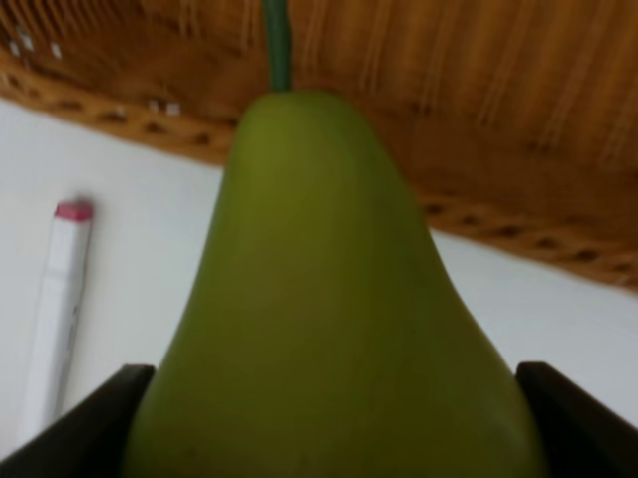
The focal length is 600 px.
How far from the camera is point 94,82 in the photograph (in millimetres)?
189

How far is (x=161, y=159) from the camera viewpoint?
0.260 metres

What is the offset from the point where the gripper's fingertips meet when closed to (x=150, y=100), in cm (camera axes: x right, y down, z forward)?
(-5.7, -7.5, 7.0)

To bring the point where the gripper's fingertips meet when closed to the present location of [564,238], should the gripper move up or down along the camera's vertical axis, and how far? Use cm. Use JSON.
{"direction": "up", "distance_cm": 3.2}

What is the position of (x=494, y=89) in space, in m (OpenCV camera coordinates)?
(0.067, -0.058, 0.228)

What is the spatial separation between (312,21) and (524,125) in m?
0.090

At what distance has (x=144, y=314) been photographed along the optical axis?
0.907ft

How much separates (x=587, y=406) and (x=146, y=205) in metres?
0.207

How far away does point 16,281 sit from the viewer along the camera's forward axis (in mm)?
275

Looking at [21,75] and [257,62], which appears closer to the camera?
[21,75]

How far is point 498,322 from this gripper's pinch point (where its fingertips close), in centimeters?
16.9

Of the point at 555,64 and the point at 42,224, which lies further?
the point at 42,224

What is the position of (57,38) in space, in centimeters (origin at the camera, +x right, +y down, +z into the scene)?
(-8.4, -6.6, 19.6)

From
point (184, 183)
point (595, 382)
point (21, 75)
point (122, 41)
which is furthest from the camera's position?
point (184, 183)

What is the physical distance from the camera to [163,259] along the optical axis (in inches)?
10.64

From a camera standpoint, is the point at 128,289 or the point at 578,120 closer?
the point at 578,120

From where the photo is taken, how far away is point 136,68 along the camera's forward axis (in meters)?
0.203

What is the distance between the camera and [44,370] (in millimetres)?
272

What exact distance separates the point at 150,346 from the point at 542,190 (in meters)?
0.183

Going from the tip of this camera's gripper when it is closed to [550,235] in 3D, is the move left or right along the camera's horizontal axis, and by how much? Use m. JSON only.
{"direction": "right", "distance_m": 0.068}

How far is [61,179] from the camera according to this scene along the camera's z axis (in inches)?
10.38

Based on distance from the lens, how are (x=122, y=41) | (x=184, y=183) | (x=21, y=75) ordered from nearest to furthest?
(x=21, y=75) → (x=122, y=41) → (x=184, y=183)

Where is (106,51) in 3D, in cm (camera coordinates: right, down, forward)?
(-7.1, -6.5, 20.5)

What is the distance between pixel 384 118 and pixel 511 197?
0.056 m

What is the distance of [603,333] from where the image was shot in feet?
0.884

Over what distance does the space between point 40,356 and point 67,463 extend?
0.199 metres

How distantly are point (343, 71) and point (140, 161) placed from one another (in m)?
0.096
